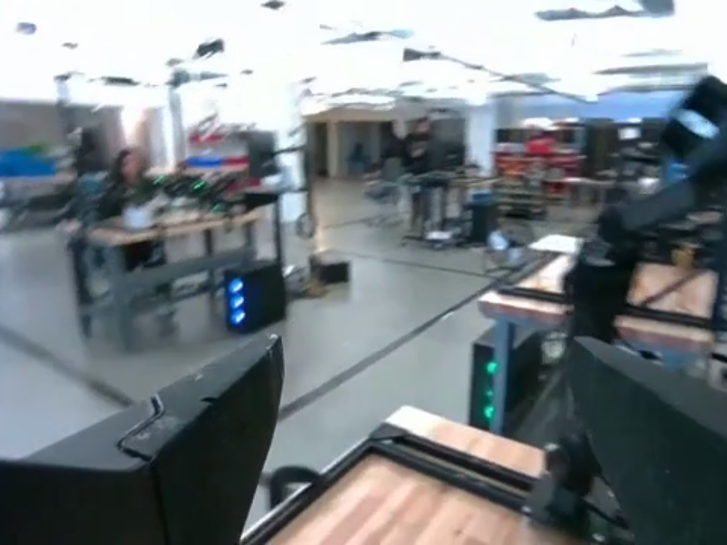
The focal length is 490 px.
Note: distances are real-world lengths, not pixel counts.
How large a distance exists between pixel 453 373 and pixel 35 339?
3.231m

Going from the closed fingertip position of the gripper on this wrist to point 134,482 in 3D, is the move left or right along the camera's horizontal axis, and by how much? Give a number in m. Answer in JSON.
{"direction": "left", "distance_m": 0.038}

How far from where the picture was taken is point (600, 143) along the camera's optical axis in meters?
4.742

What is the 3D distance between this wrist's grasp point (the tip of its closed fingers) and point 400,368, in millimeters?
3333

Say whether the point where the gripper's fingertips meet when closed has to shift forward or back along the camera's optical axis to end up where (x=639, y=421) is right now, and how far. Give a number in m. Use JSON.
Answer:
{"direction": "back", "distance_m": 0.034}

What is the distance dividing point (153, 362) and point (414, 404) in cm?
189.5

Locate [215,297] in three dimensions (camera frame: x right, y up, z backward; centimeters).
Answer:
(-132.6, -22.7, -451.9)

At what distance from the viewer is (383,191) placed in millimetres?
5863

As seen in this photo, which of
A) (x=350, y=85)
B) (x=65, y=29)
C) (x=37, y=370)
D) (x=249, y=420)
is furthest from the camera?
(x=350, y=85)

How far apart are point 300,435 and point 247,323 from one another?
1582mm

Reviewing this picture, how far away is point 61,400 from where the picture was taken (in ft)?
9.953

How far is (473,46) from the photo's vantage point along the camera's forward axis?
5.061 meters

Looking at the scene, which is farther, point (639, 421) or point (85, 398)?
point (85, 398)

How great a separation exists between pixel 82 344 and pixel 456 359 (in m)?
2.850

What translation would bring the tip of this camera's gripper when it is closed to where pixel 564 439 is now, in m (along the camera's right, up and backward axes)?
(0.291, -0.237, -0.621)

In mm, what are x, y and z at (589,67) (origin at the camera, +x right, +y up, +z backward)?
(2206, 1999, -4623)

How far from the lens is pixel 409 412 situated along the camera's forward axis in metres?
1.085

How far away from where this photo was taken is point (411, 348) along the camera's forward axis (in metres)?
3.703

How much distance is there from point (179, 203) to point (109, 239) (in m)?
0.659

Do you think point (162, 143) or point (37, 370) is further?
point (162, 143)

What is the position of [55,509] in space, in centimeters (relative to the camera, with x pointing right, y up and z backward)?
(-2.3, -1.8, -3.7)

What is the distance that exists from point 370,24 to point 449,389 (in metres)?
3.719

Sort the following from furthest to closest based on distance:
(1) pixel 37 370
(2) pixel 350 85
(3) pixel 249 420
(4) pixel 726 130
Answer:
(2) pixel 350 85 → (1) pixel 37 370 → (4) pixel 726 130 → (3) pixel 249 420

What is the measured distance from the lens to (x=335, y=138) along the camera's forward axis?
5839 millimetres

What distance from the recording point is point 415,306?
15.027 ft

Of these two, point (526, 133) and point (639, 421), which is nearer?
point (639, 421)

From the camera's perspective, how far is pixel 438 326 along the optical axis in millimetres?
4099
